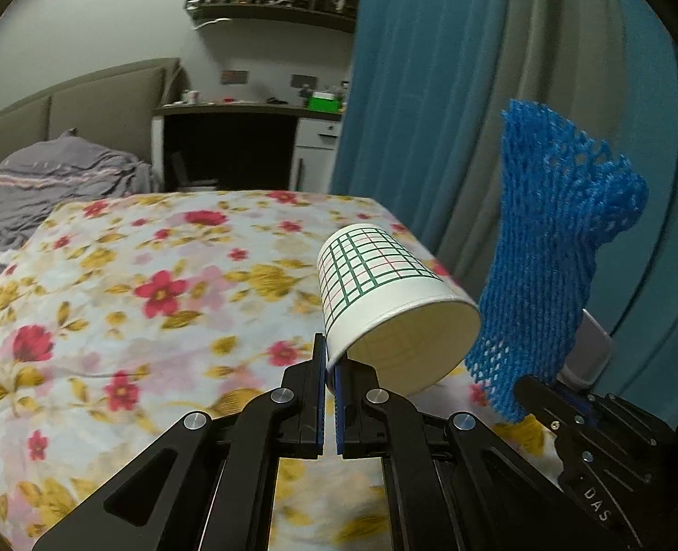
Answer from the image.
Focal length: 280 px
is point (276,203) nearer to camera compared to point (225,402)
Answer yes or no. no
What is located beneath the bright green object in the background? The bright green object rests on top of the desk at the back of the room.
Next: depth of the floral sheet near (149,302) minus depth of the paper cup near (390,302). 0.158m
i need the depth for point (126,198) 0.449m
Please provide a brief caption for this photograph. Robotic gripper holding a cup in a bedroom
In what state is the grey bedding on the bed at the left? Rumpled and unfolded
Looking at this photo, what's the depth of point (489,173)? 0.478m
